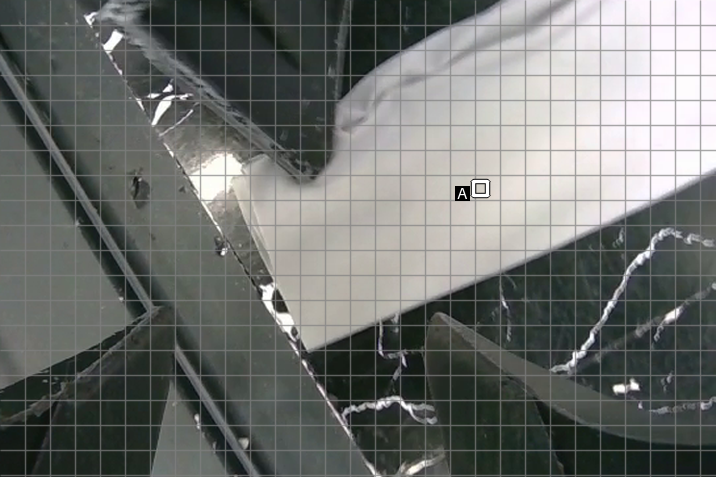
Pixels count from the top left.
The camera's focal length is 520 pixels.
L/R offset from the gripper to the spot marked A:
right by 6.5cm
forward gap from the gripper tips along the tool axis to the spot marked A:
5.4cm
